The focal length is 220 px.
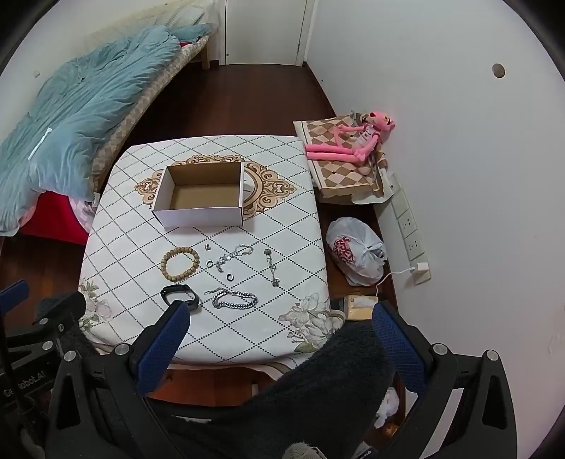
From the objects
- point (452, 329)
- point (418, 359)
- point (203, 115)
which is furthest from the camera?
point (203, 115)

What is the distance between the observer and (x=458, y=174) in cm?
44.5

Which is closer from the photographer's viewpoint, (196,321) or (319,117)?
(196,321)

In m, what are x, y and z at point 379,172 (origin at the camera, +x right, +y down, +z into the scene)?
(0.413, -0.285, 0.821)

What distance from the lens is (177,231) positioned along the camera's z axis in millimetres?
425

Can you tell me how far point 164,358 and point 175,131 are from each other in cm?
151.8

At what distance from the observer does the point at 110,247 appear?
15.22 inches

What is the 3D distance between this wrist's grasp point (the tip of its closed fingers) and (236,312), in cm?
27.0

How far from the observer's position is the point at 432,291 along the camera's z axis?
0.574 metres

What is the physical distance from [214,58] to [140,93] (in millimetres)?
1698

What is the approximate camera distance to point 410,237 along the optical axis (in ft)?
2.279

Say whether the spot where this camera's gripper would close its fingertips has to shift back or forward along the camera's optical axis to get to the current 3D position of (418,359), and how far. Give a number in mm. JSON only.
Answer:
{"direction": "back", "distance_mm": 70}

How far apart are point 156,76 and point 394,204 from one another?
1.306 metres

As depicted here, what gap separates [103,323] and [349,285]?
84.3 cm

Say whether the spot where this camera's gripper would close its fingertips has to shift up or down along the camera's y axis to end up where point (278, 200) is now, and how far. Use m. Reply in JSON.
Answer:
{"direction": "up", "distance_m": 0.125}

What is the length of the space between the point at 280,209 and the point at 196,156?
0.905 feet

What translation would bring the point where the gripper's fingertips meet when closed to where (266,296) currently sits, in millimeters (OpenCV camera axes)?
(-28, 66, 260)

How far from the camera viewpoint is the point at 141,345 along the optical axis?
65 millimetres

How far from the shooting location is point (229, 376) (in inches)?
26.16

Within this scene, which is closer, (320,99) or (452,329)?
(452,329)

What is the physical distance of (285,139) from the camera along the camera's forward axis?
58.1 centimetres

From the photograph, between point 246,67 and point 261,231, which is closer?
point 261,231

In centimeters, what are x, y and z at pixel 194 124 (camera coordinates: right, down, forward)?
(-58.3, -77.9, 124.1)

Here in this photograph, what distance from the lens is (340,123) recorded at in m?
0.933

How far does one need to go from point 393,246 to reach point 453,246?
0.324 metres

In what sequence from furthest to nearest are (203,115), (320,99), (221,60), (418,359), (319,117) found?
(221,60) > (320,99) > (319,117) > (203,115) > (418,359)

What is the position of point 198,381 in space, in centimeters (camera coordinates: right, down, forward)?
(-30.6, 52.4, 63.9)
